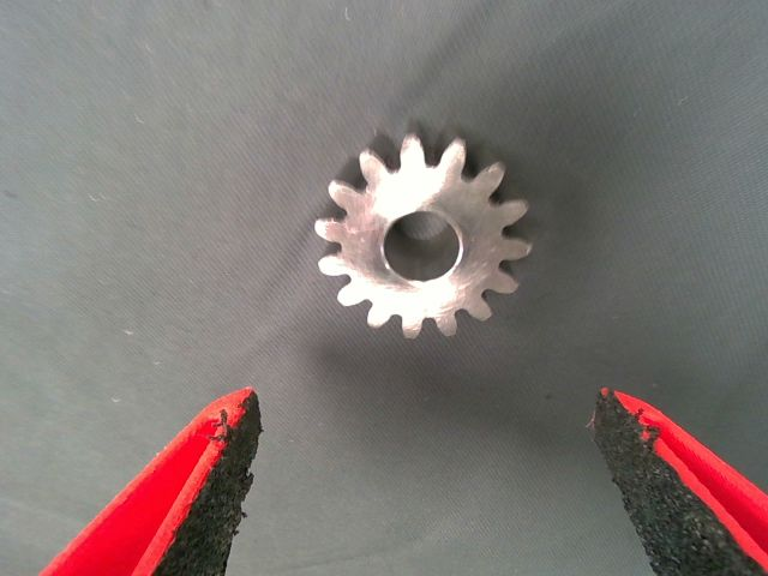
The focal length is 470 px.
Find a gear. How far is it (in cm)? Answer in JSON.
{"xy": [420, 186], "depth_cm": 8.7}
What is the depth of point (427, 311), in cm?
10.1
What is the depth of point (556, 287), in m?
0.119
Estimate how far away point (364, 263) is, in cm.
9.6
